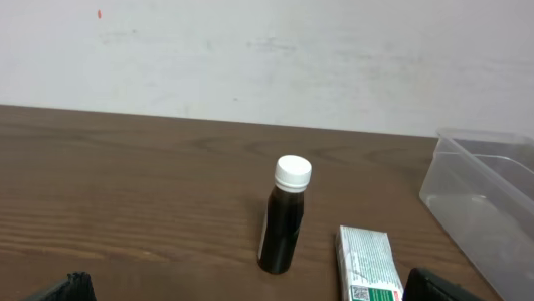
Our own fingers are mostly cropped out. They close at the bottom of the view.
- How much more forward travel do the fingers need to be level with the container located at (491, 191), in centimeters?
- Looks like 21.5 centimeters.
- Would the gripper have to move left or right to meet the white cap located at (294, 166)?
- Right!
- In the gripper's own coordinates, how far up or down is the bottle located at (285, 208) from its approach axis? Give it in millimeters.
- Go 81 millimeters down.
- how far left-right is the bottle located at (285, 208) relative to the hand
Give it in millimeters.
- About 37 millimeters right.
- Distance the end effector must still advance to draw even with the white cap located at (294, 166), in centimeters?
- Roughly 17.4 centimeters.
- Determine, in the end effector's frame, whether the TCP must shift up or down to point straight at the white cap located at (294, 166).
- It's down in the gripper's frame.
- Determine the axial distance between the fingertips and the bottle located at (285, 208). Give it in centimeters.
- 16.7 centimeters ahead.
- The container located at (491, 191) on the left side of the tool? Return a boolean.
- False
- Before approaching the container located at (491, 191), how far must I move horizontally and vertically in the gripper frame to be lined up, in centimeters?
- It's 25.3 centimeters right and 9.1 centimeters down.
